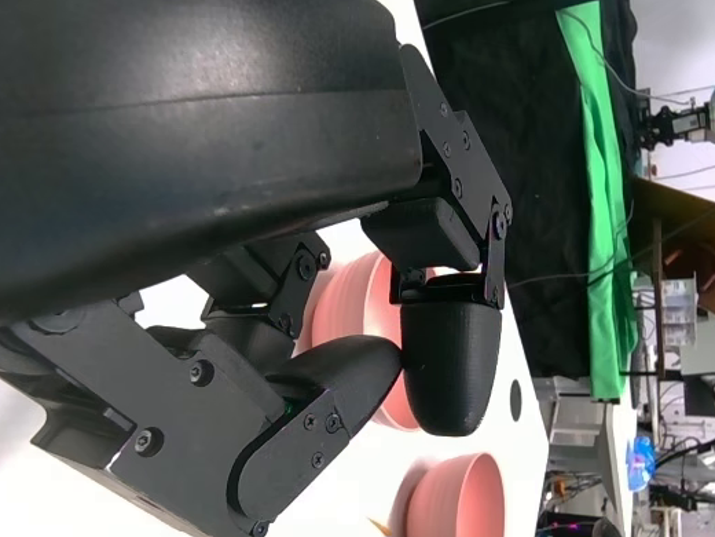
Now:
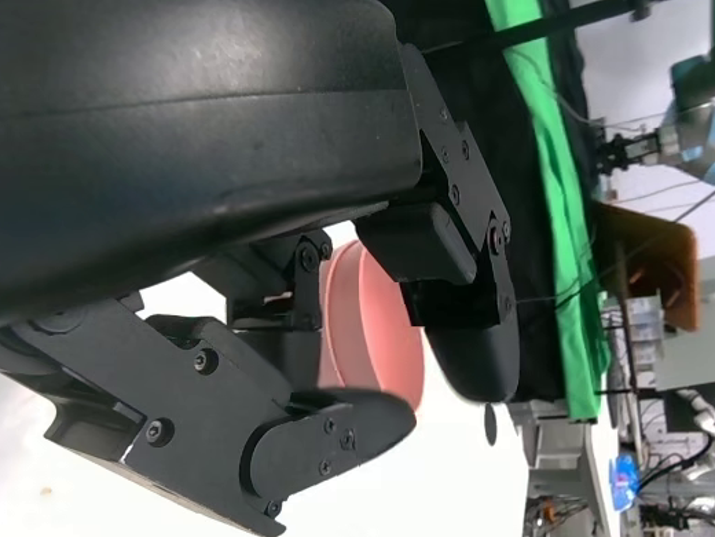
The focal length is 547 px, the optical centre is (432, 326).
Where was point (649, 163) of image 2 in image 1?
[695, 139]
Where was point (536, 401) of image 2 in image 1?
[560, 377]
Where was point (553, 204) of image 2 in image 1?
[594, 178]
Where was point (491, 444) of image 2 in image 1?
[515, 419]
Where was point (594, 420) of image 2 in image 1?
[617, 400]
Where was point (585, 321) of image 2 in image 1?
[615, 300]
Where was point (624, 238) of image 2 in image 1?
[663, 218]
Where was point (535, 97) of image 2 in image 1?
[584, 63]
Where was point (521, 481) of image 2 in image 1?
[541, 457]
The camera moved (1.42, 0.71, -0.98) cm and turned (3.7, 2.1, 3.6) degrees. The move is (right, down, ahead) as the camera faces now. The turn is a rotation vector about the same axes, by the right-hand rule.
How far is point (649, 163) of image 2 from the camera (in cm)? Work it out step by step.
Match in image 1: (695, 139)
Lens distortion: small
Without the rotation = (695, 139) rotated by (-3.7, -2.1, -3.6) degrees = (655, 165)
Parallax in x = 655 − 649 = 6 px, too small to triangulate
Estimated depth ≈ 141.0 cm
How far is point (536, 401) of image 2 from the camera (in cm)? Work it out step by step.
Match in image 1: (560, 377)
Lens distortion: small
Without the rotation = (560, 377) rotated by (-3.7, -2.1, -3.6) degrees = (544, 405)
Parallax in x = 544 − 536 = 8 px, too small to triangulate
Estimated depth ≈ 122.3 cm
